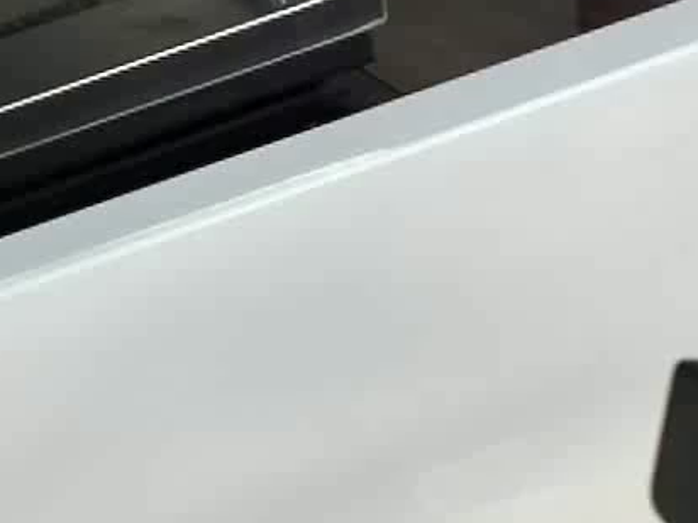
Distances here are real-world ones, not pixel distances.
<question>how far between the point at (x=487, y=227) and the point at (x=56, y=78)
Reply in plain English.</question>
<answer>~17.8 cm</answer>
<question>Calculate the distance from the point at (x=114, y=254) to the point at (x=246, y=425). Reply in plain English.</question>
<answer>Roughly 7.1 cm.</answer>
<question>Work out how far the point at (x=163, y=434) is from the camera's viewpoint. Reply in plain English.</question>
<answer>Estimated at 36.1 cm.</answer>
